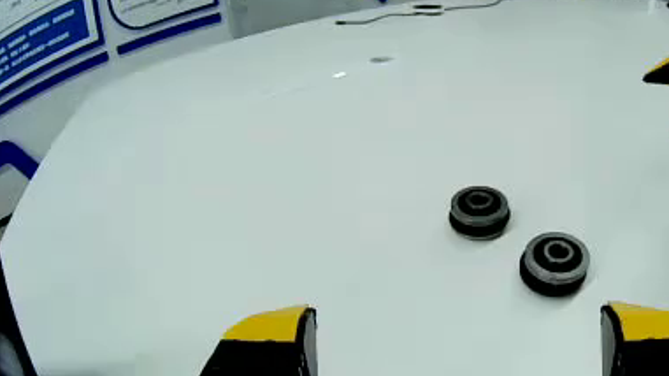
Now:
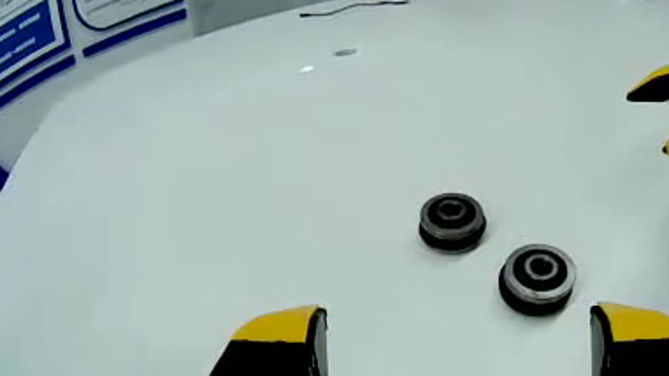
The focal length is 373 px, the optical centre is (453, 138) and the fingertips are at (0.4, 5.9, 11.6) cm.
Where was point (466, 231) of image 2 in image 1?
[492, 219]
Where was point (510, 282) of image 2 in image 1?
[530, 265]
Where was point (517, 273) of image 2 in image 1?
[536, 257]
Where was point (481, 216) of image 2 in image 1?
[506, 207]
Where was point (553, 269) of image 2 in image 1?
[569, 253]
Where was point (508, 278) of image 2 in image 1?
[528, 262]
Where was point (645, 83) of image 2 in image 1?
[661, 66]
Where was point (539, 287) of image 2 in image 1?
[557, 269]
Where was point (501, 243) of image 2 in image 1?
[523, 230]
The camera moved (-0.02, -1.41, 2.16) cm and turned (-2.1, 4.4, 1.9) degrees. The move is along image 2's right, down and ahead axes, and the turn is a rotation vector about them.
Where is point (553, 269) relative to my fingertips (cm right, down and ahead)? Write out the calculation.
In image 1: (569, 253)
Lens distortion: small
Without the rotation = (569, 253) rotated by (2.1, -4.4, -1.9) degrees = (541, 233)
Shift in y = 233 − 269 = -36 px
Pixels from centre = 233 − 138 = 95 px
Depth = (focal length × move down − pixels from centre × move ahead) ÷ shift = (373 × (-1.41) − 95 × 2.16) ÷ (-36) = (-525.93 − 205.2) ÷ (-36) = -731.13 ÷ (-36) = 20.3 cm
Right of the camera ≈ 5.8 cm
Down from the camera ≈ 7.6 cm
From the fingertips = (right, down, depth) − fingertips = (5.8, 7.6, 20.3) − (0.4, 5.9, 11.6) = (5.4, 1.7, 8.7) cm
Between the fingers? no
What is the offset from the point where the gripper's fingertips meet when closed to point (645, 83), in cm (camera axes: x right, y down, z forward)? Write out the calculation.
In image 1: (661, 66)
Lens distortion: too large to triangulate
Estimated depth ≈ 29.1 cm
Right of the camera ≈ 16.7 cm
Down from the camera ≈ -4.7 cm
From the fingertips = (right, down, depth) − fingertips = (16.7, -4.7, 29.1) − (0.4, 5.9, 11.6) = (16.3, -10.6, 17.5) cm
Between the fingers? no
